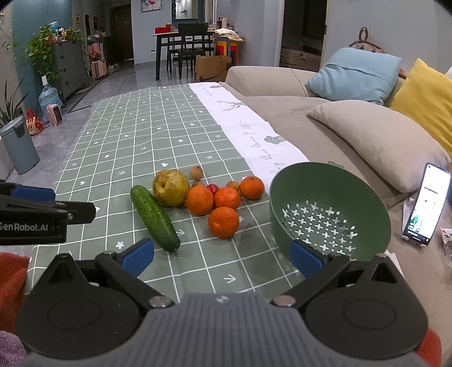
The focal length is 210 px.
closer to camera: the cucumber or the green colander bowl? Between the cucumber and the green colander bowl, the one that comes first in depth is the cucumber.
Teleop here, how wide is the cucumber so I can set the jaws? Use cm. The estimated width of the cucumber is 3.6 cm.
